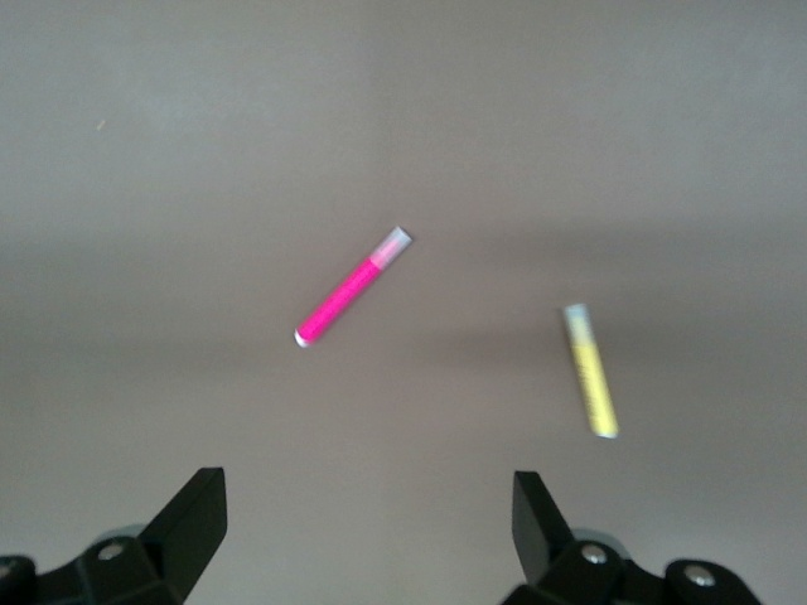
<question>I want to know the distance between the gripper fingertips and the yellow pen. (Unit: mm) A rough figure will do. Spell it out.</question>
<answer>Three hundred twenty-six millimetres</answer>
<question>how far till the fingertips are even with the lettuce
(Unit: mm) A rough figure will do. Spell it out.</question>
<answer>Not in view</answer>
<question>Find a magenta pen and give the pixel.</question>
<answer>352,288</answer>
